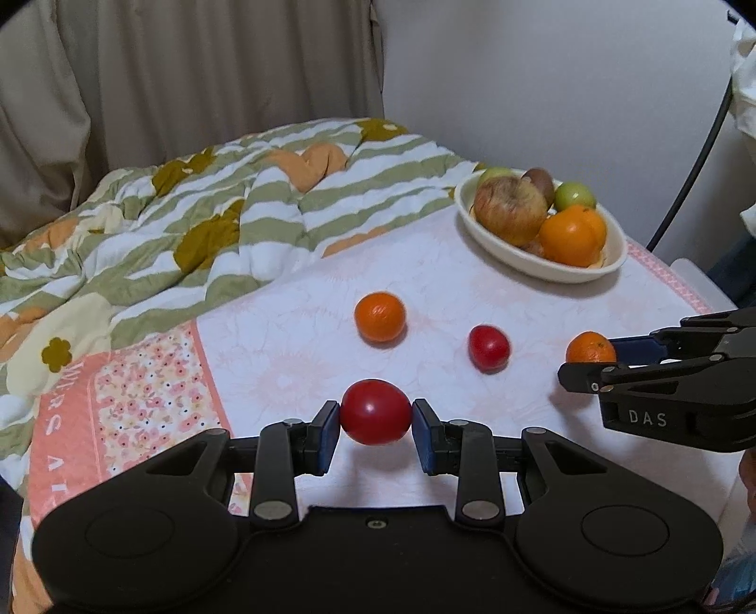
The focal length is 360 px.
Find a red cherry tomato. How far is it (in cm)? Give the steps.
Location: (376, 412)
Opposite edges: (375, 379), (375, 445)
Size in pixels = 445 - 379 = 66 px
True size ≈ 2.8 cm
Depth = focal length * true size / size in pixels = 360 * 2.8 / 66 = 15.3 cm
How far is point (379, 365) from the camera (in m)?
0.251
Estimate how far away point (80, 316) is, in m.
0.481
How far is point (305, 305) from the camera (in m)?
0.288
